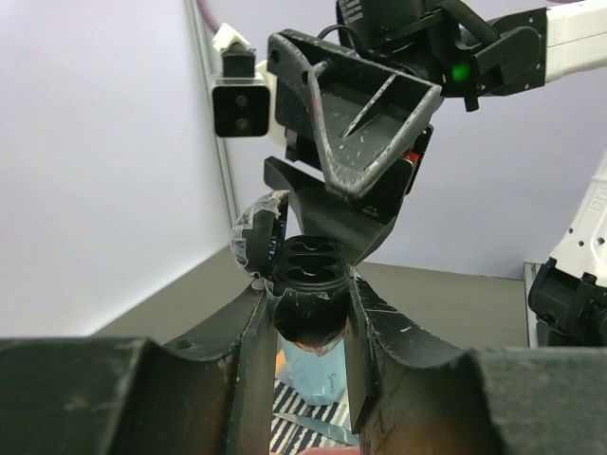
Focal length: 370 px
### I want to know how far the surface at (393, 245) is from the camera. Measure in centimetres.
I'd say 87.4cm.

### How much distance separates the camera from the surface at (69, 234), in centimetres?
Around 66.8cm.

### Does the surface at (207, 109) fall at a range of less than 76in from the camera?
Yep.

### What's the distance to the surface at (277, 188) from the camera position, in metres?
0.266m from the camera.

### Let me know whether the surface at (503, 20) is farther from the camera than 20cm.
Yep.

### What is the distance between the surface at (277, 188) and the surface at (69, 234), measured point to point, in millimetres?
Around 577mm, point to point.

